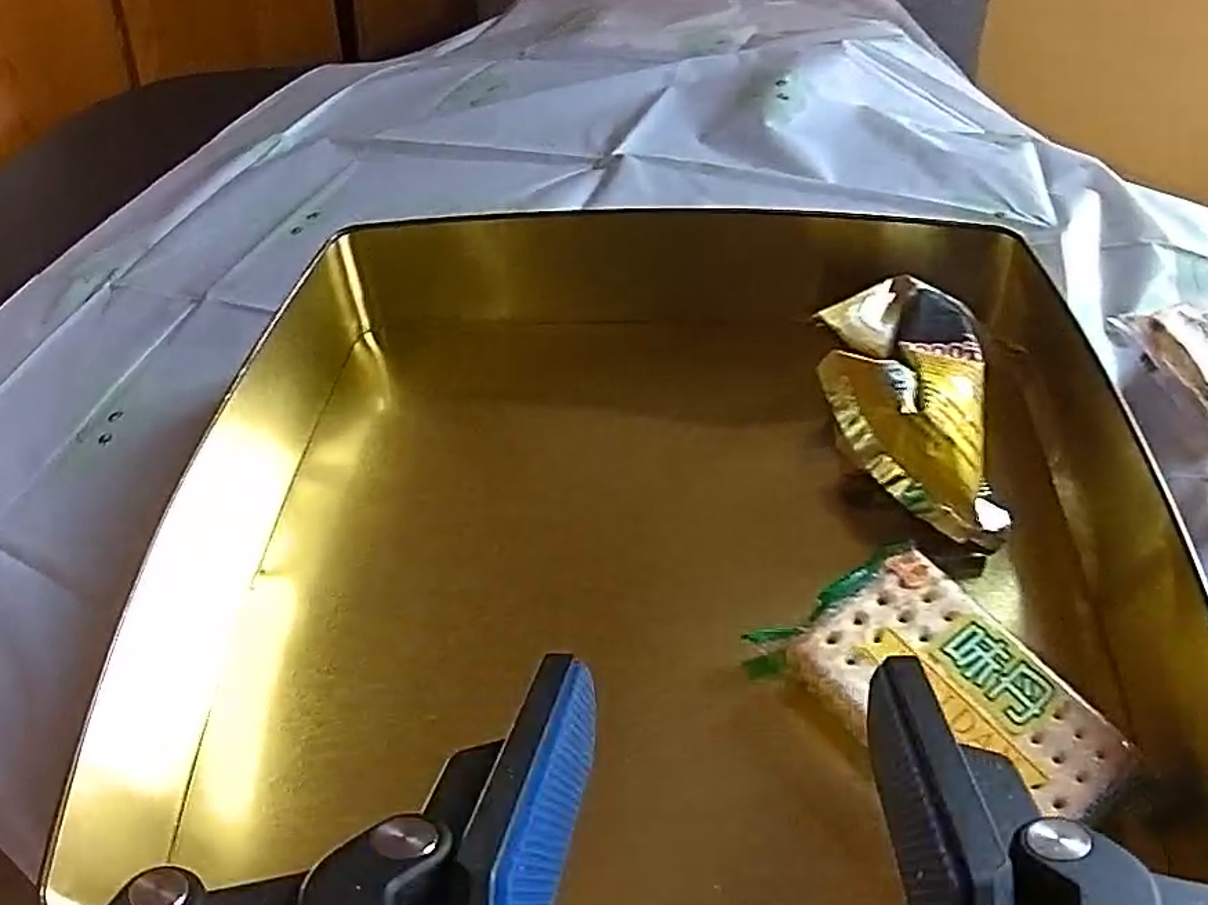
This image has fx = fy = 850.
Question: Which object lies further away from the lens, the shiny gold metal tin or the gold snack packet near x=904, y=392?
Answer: the shiny gold metal tin

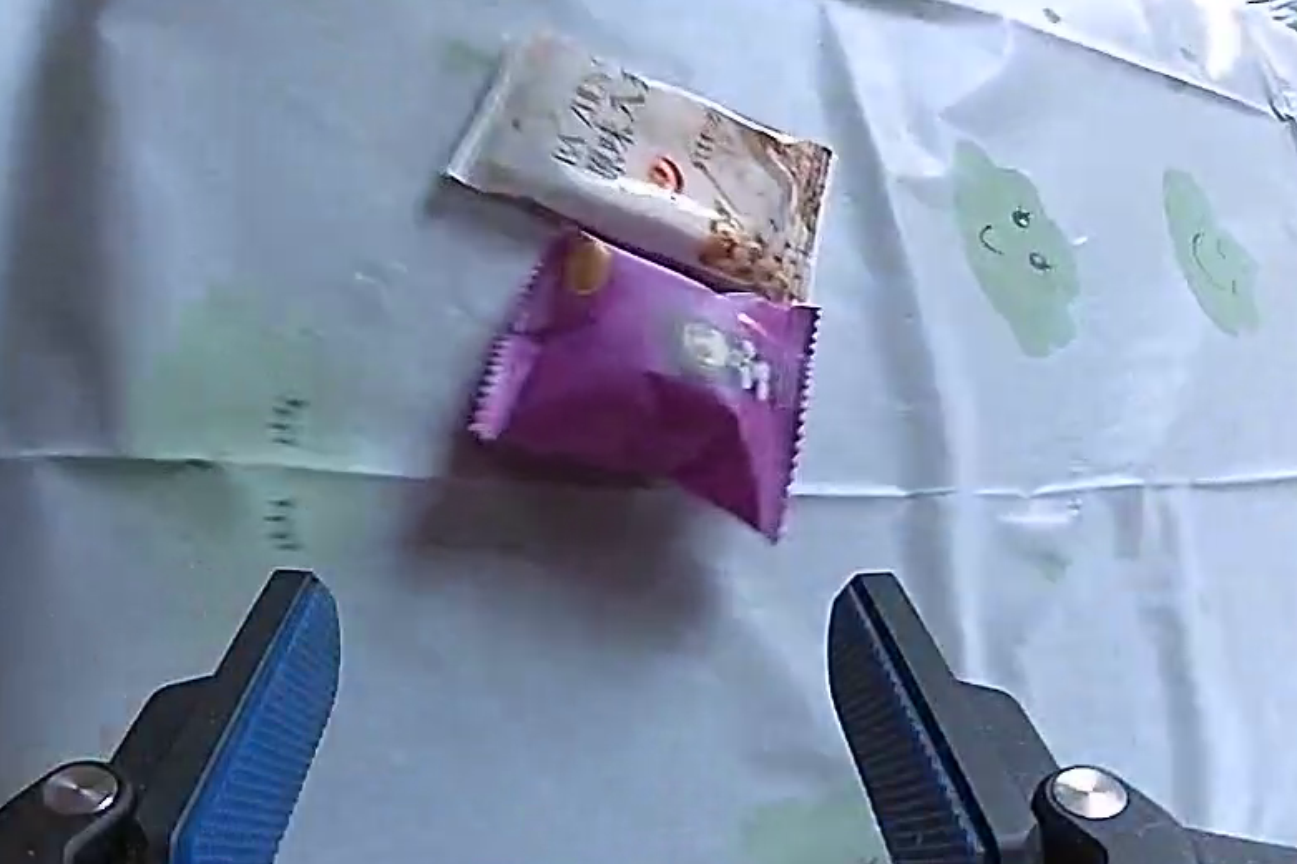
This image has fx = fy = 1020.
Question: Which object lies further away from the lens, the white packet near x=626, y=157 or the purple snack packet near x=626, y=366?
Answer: the white packet

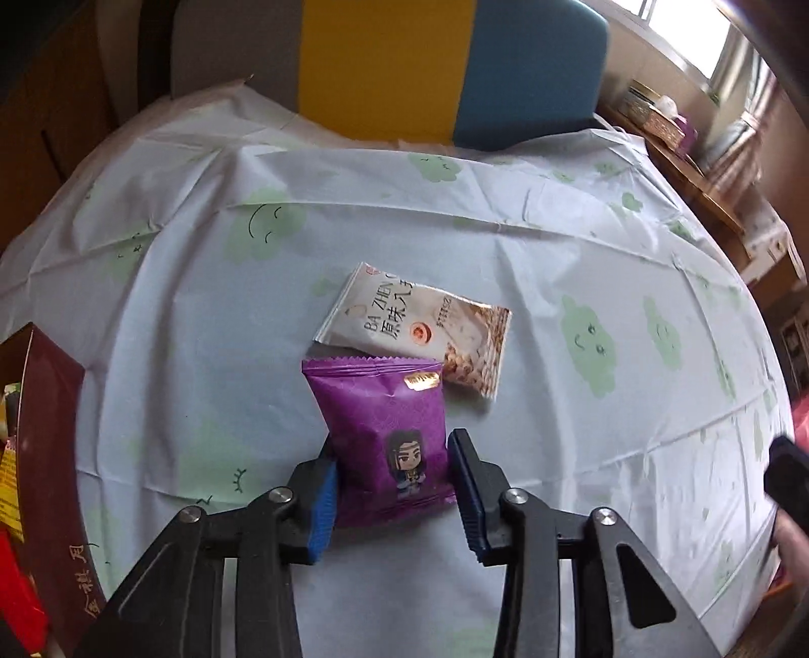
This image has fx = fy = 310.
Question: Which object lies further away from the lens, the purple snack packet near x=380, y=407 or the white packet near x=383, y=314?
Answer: the white packet

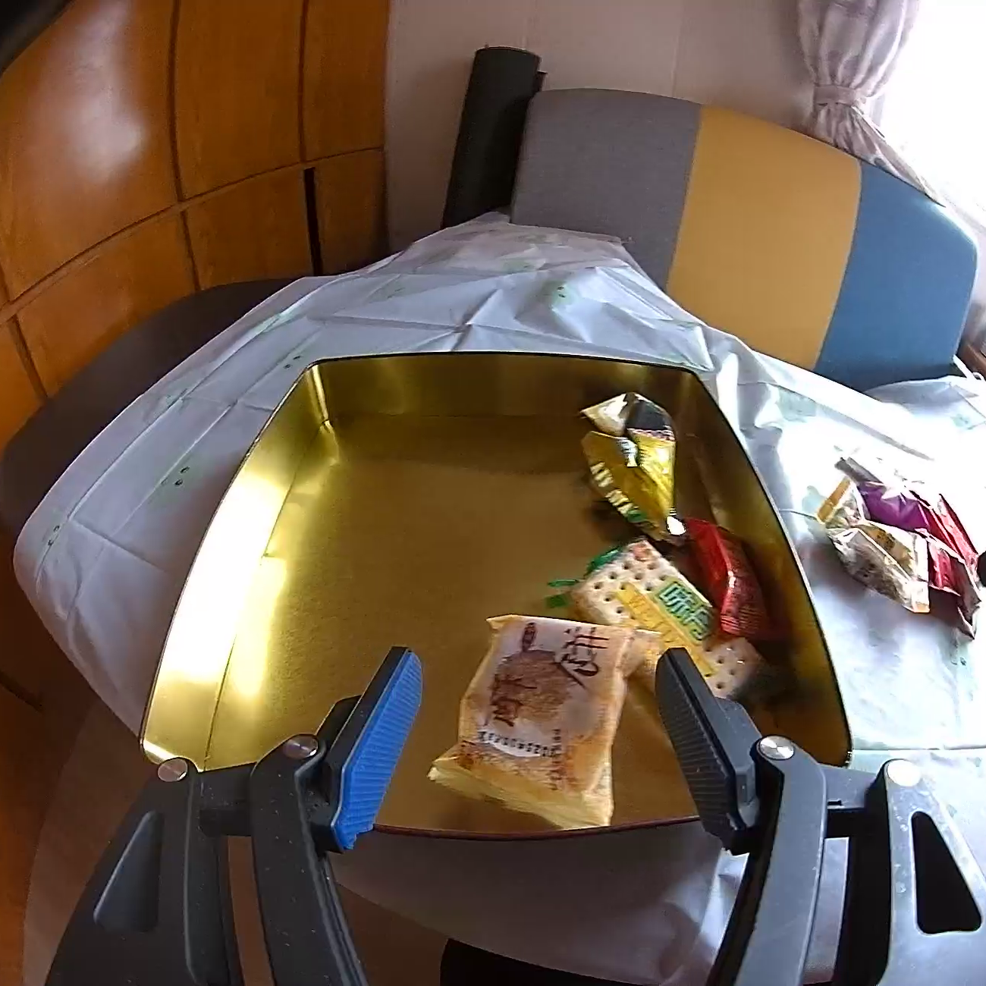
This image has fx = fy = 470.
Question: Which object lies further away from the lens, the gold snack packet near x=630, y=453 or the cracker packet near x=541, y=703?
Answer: the gold snack packet

